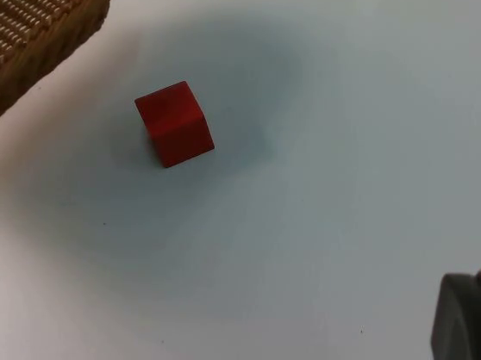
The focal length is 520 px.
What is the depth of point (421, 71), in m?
0.523
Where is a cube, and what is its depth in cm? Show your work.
Position in the image: (174, 123)
Opposite edges: (161, 89), (189, 158)
Apparent size = √((189 − 161)² + (158 − 89)²) = 74 px
Real size ≈ 6.7 cm
Distance = focal length × real size / apparent size = 520 × 6.7 / 74 = 47.1 cm
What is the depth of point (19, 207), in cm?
47.3
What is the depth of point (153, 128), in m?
0.447
